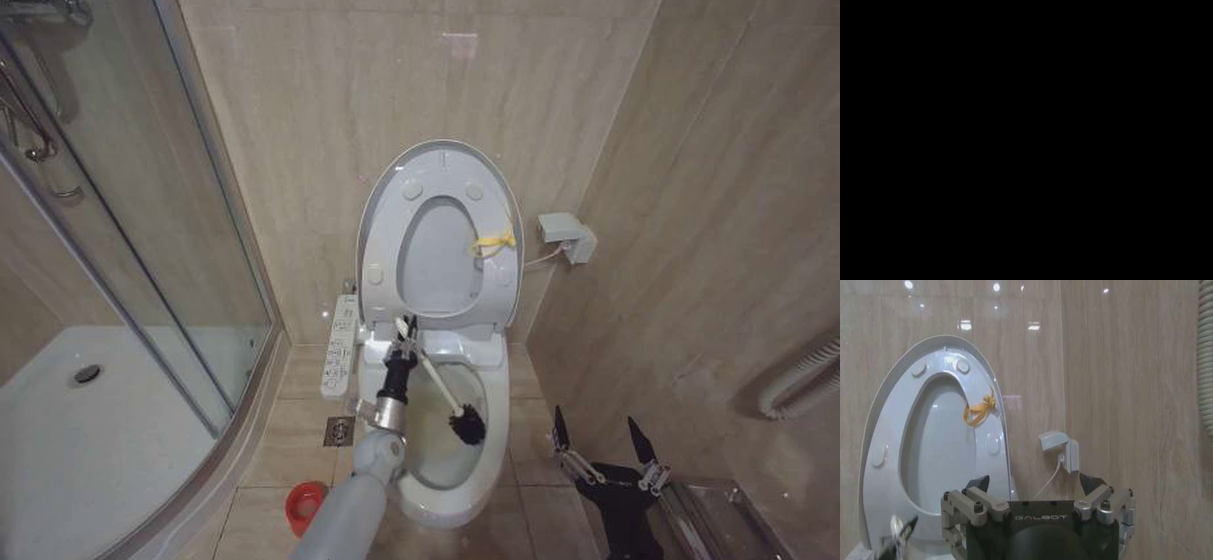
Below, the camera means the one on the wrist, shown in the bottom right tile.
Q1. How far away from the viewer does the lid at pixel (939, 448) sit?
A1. In camera coordinates, the lid at pixel (939, 448) has a depth of 557 mm.

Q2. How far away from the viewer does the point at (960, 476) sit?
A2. In camera coordinates, the point at (960, 476) has a depth of 552 mm.

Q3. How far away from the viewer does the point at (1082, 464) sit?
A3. In camera coordinates, the point at (1082, 464) has a depth of 699 mm.

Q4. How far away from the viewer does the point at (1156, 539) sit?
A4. In camera coordinates, the point at (1156, 539) has a depth of 359 mm.

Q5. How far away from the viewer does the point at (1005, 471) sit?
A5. In camera coordinates, the point at (1005, 471) has a depth of 475 mm.

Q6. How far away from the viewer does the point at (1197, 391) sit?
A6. In camera coordinates, the point at (1197, 391) has a depth of 279 mm.

